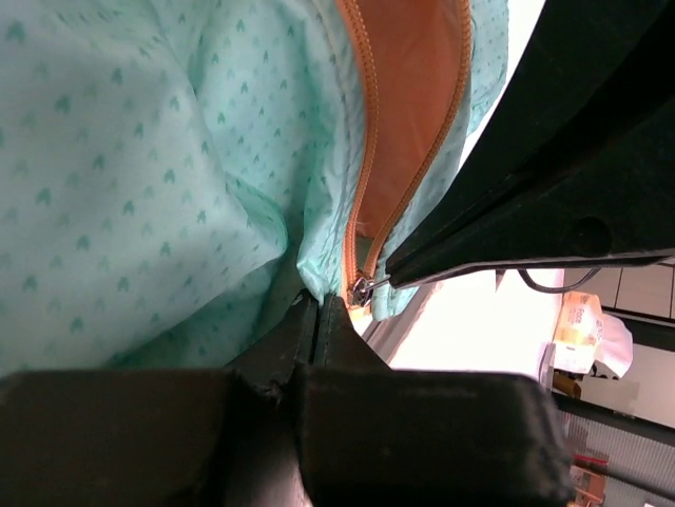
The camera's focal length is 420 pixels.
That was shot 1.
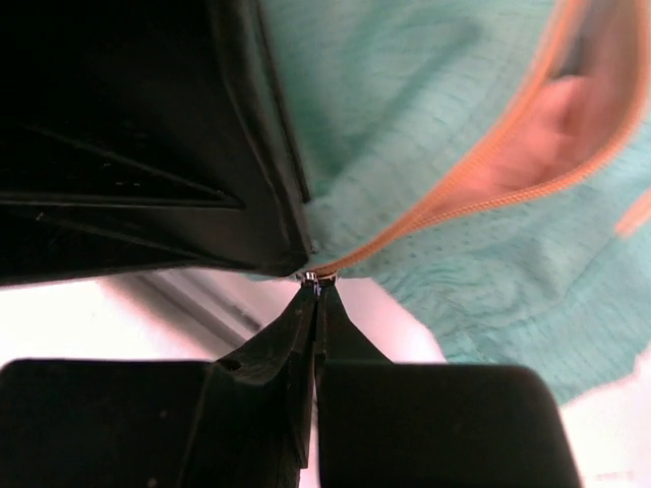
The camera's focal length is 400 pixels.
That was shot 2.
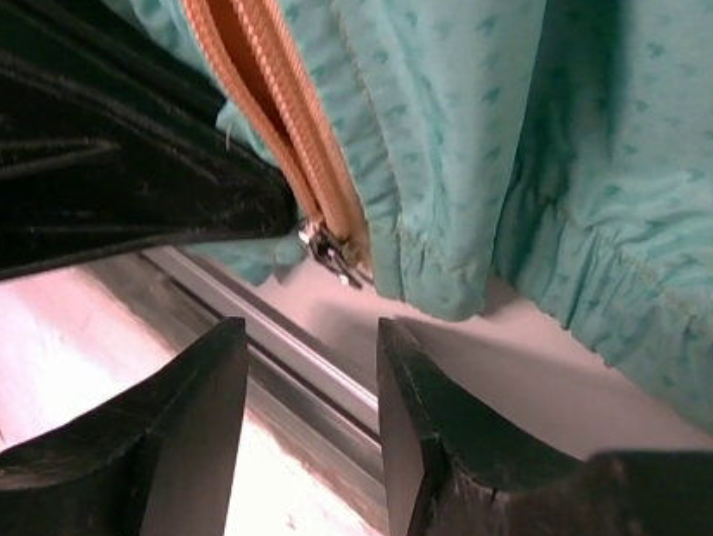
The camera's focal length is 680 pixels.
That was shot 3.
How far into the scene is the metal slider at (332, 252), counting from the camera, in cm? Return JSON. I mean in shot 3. {"value_cm": 13.3}
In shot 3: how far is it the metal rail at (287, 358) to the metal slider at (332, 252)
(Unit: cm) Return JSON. {"value_cm": 4.9}
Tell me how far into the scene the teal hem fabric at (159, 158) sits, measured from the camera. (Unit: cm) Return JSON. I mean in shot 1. {"value_cm": 9.1}
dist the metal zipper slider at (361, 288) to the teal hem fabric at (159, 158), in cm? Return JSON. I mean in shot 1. {"value_cm": 9.1}
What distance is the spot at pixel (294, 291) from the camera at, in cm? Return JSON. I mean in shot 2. {"value_cm": 20.2}
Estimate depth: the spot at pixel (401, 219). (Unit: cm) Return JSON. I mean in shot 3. {"value_cm": 11.6}
